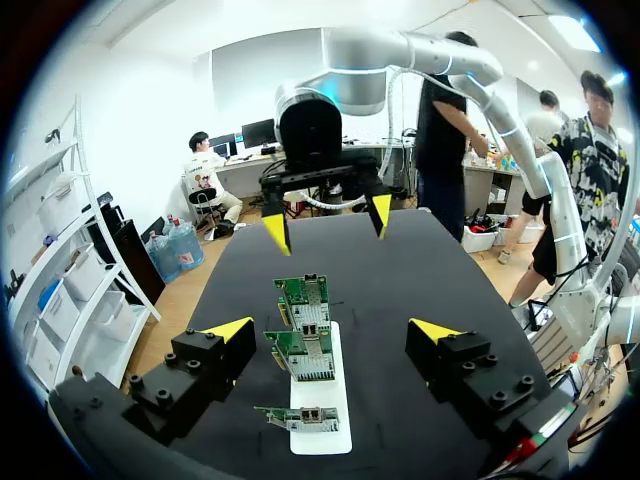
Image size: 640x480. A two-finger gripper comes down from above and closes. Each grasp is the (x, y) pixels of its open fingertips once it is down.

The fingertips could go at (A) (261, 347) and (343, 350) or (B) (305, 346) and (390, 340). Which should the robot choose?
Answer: A

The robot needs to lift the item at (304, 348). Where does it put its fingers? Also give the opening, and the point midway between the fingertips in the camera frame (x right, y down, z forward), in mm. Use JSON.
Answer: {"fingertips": [[261, 351], [344, 343]], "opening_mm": 88, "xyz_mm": [-28, 107, 197]}

